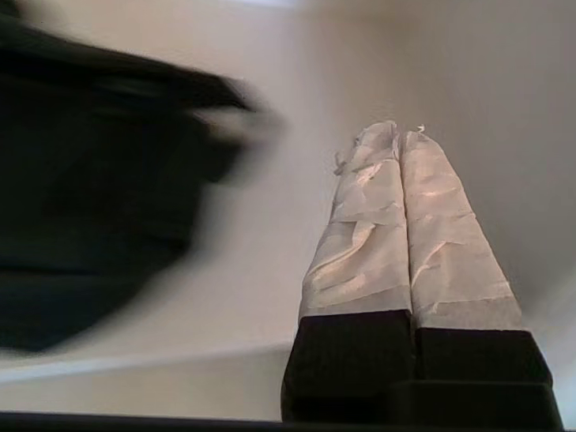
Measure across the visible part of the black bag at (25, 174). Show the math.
Actual size ~ 22.1 cm
Edges: (1, 345), (46, 34)
Apparent size = sqrt((46 - 1)**2 + (345 - 34)**2) = 314 px
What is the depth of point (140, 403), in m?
0.341
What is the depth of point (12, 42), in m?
0.378
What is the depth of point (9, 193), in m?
0.301
